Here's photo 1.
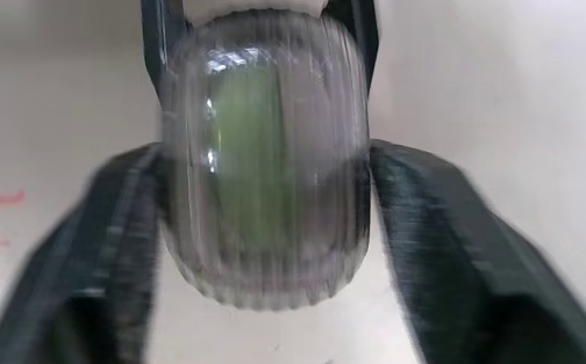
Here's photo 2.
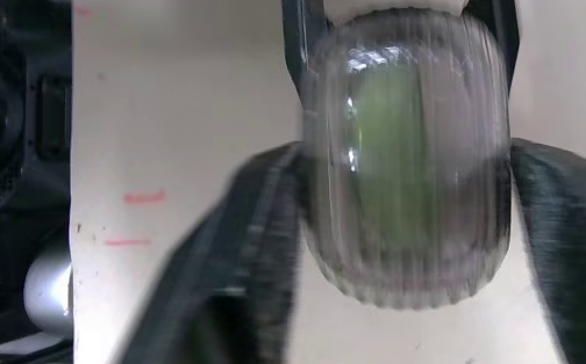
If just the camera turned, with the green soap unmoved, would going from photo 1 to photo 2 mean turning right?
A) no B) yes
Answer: A
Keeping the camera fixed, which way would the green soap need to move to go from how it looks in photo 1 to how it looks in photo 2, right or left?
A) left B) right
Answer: B
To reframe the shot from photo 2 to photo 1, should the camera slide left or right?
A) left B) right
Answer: B
